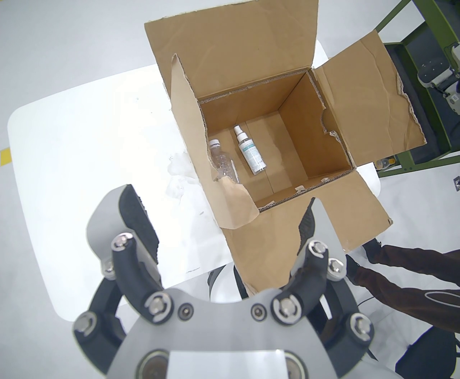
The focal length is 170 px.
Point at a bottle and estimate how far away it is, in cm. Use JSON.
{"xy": [251, 154], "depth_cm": 44.5}
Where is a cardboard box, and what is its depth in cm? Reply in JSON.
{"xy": [242, 61], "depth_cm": 29.6}
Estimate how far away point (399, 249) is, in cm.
96.1
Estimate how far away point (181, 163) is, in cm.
46.0
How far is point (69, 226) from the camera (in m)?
0.41
